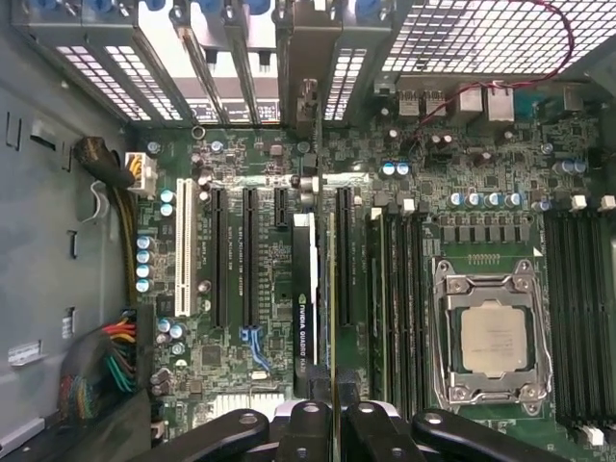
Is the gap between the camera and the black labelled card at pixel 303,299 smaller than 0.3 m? yes
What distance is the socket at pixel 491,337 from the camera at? The camera is 0.245 m from the socket at pixel 491,337.
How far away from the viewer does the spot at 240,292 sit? Its depth is about 0.248 m.
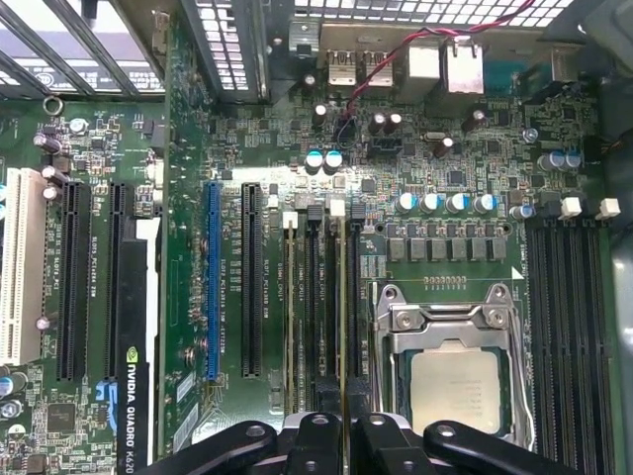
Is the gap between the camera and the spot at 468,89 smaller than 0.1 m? no
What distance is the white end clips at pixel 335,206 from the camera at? The camera is 0.176 m from the white end clips at pixel 335,206.
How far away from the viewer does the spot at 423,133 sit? Its depth is about 0.201 m.
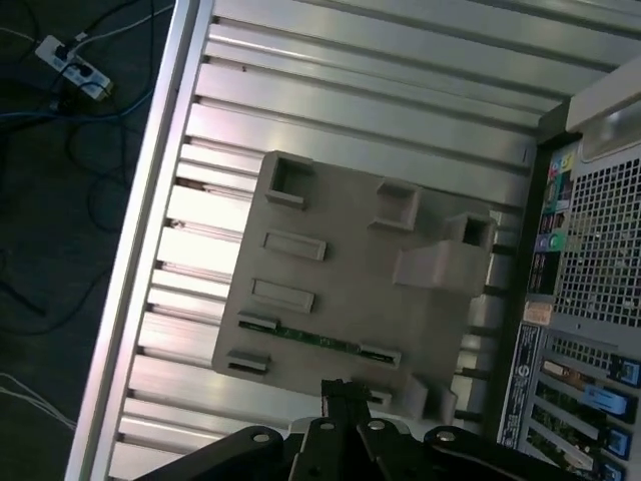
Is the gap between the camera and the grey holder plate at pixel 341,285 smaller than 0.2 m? no
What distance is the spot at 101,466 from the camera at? The camera is 0.354 m from the spot at 101,466.
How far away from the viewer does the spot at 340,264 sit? Its depth is about 0.361 m.
